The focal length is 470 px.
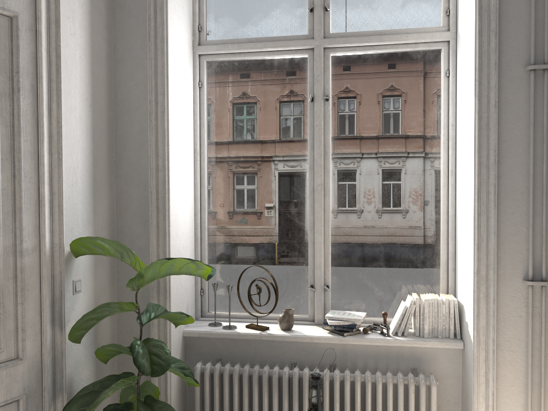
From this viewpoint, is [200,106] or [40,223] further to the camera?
[200,106]

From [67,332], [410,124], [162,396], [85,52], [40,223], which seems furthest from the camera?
[410,124]

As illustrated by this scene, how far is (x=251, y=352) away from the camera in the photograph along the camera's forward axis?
316cm

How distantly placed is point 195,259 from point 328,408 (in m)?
1.34

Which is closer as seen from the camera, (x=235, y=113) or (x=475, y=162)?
(x=475, y=162)

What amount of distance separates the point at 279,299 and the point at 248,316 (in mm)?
249

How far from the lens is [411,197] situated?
3193 mm

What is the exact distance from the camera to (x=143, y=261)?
2.97 metres

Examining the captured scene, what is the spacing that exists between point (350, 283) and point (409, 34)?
67.2 inches

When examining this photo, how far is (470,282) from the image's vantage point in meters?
2.74

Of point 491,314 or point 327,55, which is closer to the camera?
point 491,314

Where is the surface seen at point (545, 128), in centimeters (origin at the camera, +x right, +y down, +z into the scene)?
(145, -43, 254)

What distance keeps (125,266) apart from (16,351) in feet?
2.87

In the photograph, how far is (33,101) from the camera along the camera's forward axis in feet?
7.40

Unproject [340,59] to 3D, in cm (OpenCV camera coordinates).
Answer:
(46, -103, 325)

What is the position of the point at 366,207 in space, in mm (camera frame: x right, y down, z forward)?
(631, -15, 3242)

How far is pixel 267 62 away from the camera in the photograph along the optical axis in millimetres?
3324

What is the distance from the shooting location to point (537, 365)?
2.62 m

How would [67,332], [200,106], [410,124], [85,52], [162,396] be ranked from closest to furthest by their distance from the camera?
[67,332]
[85,52]
[162,396]
[410,124]
[200,106]

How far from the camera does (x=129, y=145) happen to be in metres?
2.97

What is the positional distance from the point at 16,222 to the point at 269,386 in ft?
5.91

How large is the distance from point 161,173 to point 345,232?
1290 mm

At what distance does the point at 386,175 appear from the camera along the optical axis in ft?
10.5
